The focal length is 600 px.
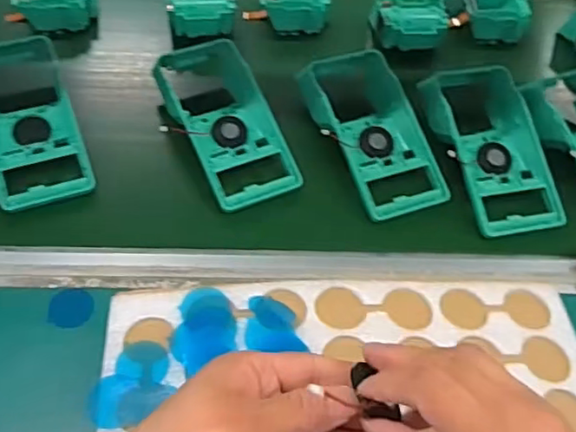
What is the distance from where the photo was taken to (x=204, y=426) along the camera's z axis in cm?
24.5

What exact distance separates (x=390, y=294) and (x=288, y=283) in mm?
73

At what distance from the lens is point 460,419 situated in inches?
9.05

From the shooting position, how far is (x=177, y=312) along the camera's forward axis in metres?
0.41

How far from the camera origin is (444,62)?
740mm

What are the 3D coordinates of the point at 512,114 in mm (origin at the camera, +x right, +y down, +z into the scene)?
(222, -99, 612)

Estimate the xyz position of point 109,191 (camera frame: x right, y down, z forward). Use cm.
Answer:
(-18.6, -2.4, 62.7)

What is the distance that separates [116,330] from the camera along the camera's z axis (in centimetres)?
40.3

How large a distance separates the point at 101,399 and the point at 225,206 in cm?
21.3

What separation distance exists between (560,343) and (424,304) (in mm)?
99

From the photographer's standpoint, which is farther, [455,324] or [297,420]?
[455,324]

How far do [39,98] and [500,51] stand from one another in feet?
1.77

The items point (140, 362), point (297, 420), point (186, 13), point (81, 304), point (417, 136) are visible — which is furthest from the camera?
point (186, 13)

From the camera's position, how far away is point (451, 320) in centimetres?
42.3

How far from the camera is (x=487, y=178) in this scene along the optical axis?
1.860 ft

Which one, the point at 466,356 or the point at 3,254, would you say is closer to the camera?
the point at 466,356

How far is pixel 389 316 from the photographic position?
418 millimetres

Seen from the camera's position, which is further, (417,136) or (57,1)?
(57,1)

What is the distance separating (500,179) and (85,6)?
48.5 centimetres

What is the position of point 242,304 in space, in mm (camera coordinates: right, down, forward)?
(-32, 62, 415)

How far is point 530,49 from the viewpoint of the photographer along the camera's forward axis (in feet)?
2.45

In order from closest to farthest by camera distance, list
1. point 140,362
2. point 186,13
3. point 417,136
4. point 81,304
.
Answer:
point 140,362 → point 81,304 → point 417,136 → point 186,13

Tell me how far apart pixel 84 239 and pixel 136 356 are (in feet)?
0.87
